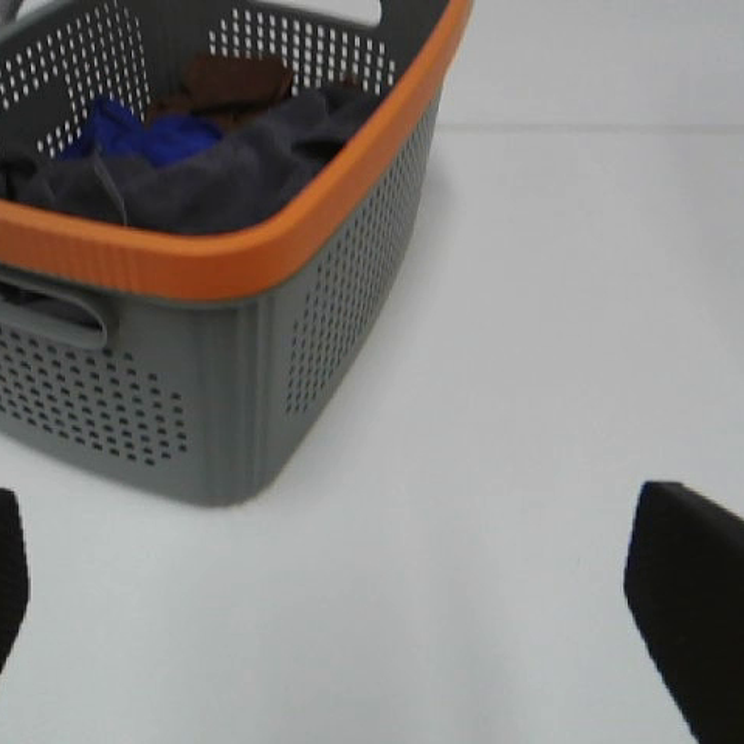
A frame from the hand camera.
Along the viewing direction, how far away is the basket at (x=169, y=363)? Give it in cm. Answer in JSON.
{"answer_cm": 33.9}
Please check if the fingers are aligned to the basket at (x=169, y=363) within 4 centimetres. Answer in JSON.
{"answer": false}
